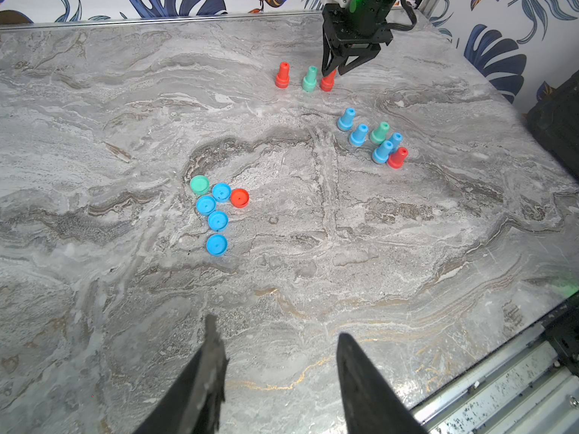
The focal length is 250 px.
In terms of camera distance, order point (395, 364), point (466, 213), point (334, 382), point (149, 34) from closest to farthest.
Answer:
point (334, 382), point (395, 364), point (466, 213), point (149, 34)

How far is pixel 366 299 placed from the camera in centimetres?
33.4

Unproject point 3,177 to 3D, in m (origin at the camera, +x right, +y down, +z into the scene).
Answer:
(-0.364, -0.047, 0.307)

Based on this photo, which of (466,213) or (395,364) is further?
(466,213)

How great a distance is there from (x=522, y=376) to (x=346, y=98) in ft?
1.537

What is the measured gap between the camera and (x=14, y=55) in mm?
390

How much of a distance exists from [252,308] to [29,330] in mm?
224

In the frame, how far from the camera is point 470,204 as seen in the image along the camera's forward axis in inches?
17.09

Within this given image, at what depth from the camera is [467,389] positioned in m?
0.313

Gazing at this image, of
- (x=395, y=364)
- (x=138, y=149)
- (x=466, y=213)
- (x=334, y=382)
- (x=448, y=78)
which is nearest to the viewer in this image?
(x=334, y=382)

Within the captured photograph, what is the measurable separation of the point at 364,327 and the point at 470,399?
13.6 centimetres

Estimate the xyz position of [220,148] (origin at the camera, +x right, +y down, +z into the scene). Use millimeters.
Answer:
(-108, -100, 388)

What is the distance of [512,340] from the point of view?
0.349m

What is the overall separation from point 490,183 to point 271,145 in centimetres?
39.6

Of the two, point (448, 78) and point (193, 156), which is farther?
point (448, 78)

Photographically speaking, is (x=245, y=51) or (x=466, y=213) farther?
(x=245, y=51)

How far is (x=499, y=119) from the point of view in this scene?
550 millimetres

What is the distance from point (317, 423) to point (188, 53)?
57.6 cm

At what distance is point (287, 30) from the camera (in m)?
0.560

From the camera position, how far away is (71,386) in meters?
0.242

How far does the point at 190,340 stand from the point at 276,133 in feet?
1.011

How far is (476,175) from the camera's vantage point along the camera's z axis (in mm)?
466

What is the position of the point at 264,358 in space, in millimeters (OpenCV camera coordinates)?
(-28, 145, 284)
